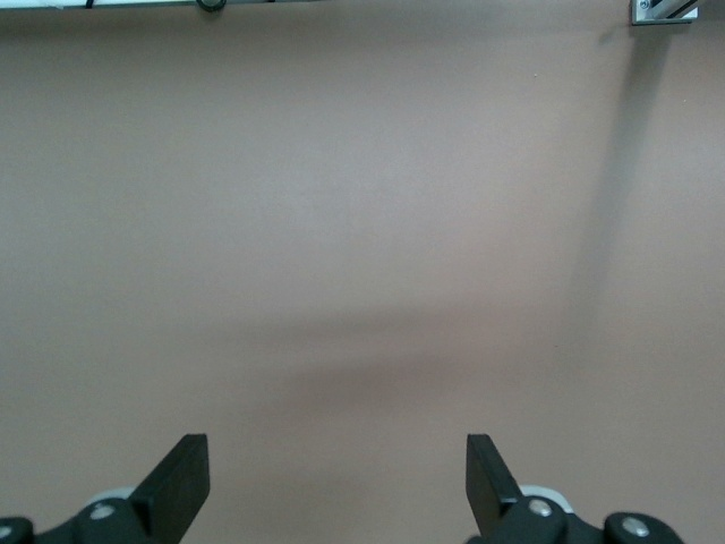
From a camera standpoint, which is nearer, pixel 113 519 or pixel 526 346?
pixel 113 519

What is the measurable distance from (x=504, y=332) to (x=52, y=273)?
23.75 inches

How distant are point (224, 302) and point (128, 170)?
206 mm

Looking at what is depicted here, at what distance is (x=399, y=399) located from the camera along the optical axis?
0.601 meters

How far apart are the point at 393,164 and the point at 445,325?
22.4 cm

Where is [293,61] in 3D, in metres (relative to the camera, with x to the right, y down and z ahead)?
(-0.090, -0.269, 0.547)

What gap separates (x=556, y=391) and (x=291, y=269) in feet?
1.316

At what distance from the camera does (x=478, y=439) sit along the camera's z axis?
143 millimetres

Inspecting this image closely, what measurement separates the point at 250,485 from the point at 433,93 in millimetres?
580

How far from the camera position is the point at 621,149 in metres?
0.571

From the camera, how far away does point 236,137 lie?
55.5cm

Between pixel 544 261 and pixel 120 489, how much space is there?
65.4 centimetres

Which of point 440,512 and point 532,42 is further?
point 440,512

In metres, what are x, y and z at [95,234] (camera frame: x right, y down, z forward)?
(-0.350, -0.055, 0.564)

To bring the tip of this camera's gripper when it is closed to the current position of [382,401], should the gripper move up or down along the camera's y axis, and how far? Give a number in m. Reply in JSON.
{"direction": "down", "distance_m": 0.109}

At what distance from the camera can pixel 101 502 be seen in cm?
10.9

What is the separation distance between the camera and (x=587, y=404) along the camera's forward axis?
610 millimetres

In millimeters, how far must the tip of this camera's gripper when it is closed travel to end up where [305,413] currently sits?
460

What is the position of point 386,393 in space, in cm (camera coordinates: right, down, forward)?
(2.8, 16.0, 60.0)

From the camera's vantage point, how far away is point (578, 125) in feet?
1.855

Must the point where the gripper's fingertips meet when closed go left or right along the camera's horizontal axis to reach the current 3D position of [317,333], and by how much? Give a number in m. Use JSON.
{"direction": "left", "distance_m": 0.054}

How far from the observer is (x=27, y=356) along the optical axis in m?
0.579

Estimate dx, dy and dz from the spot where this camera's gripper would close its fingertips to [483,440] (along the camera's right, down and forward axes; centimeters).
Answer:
(4.8, -0.9, -2.3)

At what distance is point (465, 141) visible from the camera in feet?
1.851
